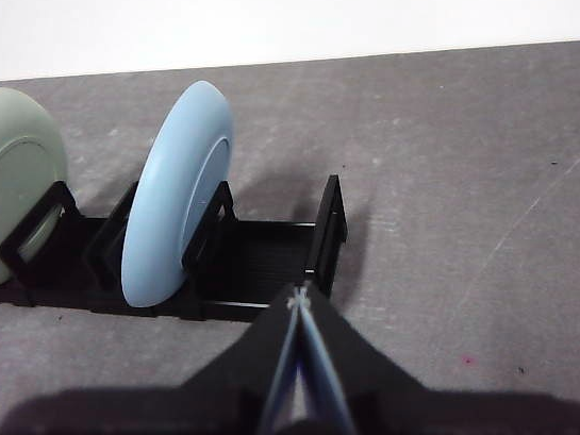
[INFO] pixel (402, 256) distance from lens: 45 cm
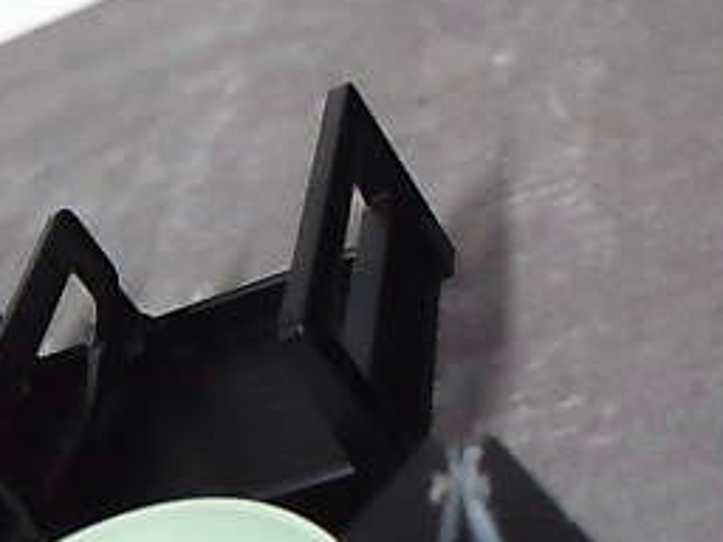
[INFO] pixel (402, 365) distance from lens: 38 cm
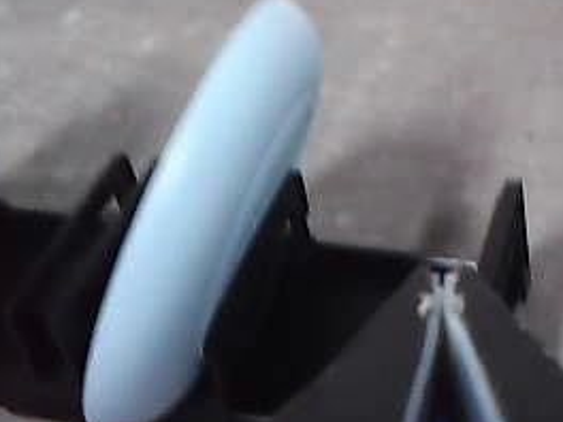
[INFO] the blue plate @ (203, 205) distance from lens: 34 cm
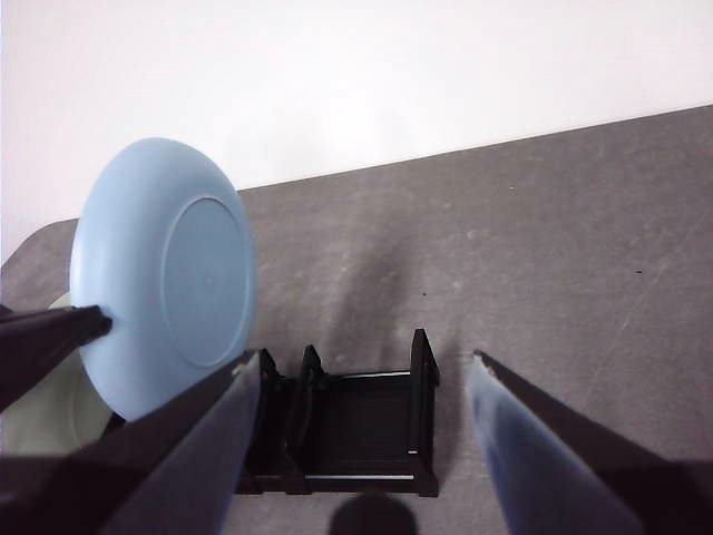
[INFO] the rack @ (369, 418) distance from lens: 49 cm
